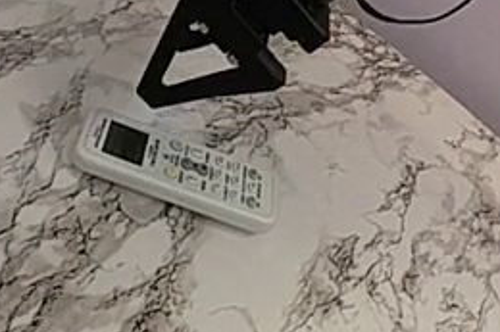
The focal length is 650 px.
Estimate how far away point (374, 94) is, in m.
0.604
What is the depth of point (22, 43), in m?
0.446
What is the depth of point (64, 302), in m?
0.320
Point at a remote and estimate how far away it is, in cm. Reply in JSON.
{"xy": [179, 171], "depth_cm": 39.2}
